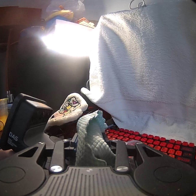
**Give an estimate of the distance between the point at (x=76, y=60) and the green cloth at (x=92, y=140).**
18.0 inches.

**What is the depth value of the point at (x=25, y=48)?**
13.1 inches.

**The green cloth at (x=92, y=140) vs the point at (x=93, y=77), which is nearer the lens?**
The green cloth at (x=92, y=140).

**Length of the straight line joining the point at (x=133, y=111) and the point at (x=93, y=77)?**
7.4 inches.

